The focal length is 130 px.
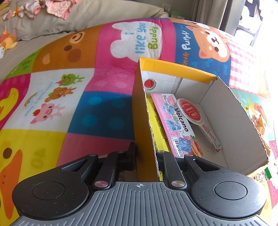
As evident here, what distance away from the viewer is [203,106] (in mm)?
236

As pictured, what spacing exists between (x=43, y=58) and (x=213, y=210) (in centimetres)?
40.9

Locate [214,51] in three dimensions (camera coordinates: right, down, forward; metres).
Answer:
(0.220, -0.187, 0.308)

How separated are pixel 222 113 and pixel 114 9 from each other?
0.914m

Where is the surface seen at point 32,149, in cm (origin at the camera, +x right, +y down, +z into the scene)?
(-15.0, 4.9, 12.9)

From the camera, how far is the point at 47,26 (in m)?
0.643

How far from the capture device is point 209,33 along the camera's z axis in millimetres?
313

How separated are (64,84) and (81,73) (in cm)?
4.9

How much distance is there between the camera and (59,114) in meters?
0.181

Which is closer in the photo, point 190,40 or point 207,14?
point 190,40

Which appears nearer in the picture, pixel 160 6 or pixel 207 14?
pixel 207 14

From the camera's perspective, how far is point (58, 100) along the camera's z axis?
0.675 ft

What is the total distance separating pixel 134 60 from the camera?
0.293 metres

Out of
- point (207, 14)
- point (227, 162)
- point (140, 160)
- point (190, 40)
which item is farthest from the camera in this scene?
point (207, 14)

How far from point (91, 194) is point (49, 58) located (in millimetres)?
346

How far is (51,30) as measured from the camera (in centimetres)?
67.4

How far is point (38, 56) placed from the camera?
0.836ft

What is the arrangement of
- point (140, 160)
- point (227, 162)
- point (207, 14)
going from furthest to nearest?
point (207, 14)
point (227, 162)
point (140, 160)

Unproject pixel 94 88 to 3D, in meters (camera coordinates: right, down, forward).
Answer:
(-0.087, -0.048, 0.231)

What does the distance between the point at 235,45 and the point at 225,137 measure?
0.371 meters

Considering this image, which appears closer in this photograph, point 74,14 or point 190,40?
point 190,40

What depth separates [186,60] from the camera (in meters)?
0.307

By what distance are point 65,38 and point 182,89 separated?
33.1 centimetres
